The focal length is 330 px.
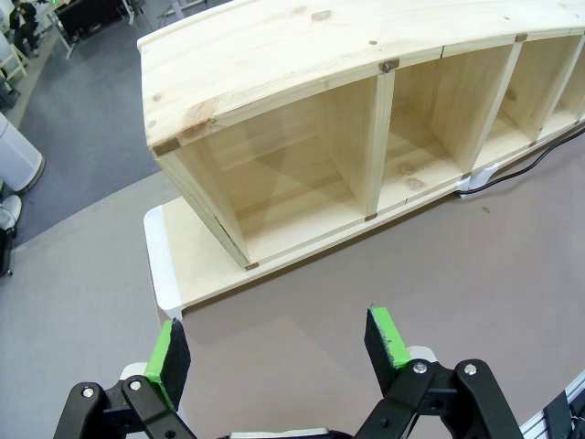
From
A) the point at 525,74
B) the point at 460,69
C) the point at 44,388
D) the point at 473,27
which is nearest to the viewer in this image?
the point at 473,27

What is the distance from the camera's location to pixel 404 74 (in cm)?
52.3

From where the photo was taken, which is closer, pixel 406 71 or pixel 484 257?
pixel 484 257

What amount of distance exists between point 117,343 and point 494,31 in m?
1.48

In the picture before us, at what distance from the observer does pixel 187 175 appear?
297 millimetres

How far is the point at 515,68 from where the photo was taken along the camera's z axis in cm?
45.1

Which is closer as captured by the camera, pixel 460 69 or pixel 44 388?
pixel 460 69

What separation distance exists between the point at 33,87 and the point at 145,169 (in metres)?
2.31

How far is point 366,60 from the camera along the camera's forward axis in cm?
25.1

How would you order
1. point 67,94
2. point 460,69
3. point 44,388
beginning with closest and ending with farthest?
point 460,69, point 44,388, point 67,94

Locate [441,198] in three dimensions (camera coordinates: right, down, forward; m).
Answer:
(0.262, -0.046, 0.543)

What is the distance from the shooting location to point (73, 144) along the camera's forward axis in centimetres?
177.9

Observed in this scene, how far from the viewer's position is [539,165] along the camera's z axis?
21.46 inches

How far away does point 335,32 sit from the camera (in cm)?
27.5

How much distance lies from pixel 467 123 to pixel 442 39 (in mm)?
212

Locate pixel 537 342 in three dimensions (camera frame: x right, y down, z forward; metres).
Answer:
(0.394, 0.189, 0.403)

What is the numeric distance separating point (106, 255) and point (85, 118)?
3.766 feet

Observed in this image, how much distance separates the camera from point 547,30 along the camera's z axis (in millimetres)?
255

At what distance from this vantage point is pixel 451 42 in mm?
249

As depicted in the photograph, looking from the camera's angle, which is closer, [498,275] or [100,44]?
[498,275]

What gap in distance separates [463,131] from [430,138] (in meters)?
0.09

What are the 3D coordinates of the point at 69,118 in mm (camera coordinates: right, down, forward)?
(-1606, -765, 1932)

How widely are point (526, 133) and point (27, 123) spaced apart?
318.2cm
